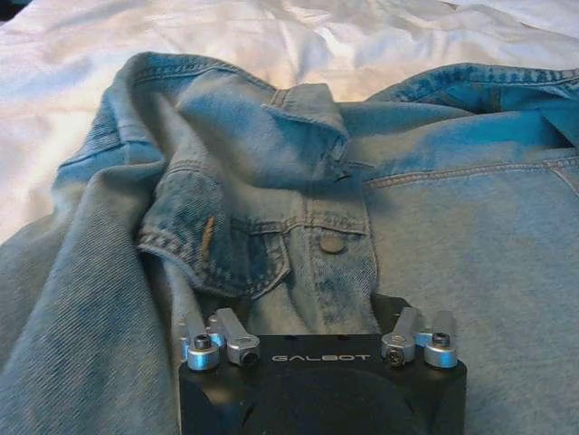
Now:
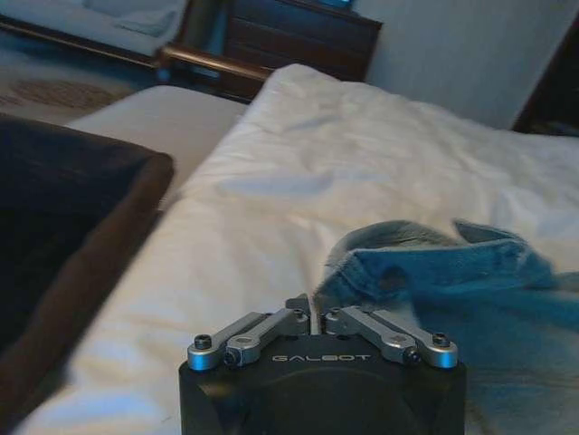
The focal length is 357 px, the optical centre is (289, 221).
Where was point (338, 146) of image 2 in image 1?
[120, 30]
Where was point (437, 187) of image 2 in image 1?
[235, 44]
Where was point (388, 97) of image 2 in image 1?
out of view
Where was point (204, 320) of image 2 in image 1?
out of view
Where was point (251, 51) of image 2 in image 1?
out of view
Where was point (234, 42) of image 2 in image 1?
out of view
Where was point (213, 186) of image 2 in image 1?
out of view
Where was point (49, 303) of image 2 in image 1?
out of view
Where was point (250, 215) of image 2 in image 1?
out of view
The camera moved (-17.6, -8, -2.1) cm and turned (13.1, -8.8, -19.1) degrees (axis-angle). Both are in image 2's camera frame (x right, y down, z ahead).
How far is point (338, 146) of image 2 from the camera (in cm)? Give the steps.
Same point in image 1: (120, 30)
Lens distortion: small
Corrected for the turn = (120, 30) rotated by (-13.1, 8.8, 19.1) degrees = (243, 101)
Shift in x = 243 - 338 = -95 px
Pixels from centre = 243 - 289 = -46 px
Depth = (focal length * move right - pixels from centre * move ahead) / shift = (357 * (-17.6) - (-46) * (-2.1)) / (-95) = (-6283.2 - 96.6) / (-95) = -6379.8 / (-95) = 67.2 cm
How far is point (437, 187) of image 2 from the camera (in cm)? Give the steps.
Same point in image 1: (235, 44)
Lens distortion: small
Corrected for the turn = (235, 44) rotated by (-13.1, 8.8, 19.1) degrees = (335, 137)
Shift in x = 335 - 437 = -102 px
Pixels from centre = 335 - 289 = 46 px
Depth = (focal length * move right - pixels from centre * move ahead) / shift = (357 * (-17.6) - 46 * (-2.1)) / (-102) = (-6283.2 - (-96.6)) / (-102) = -6186.6 / (-102) = 60.7 cm
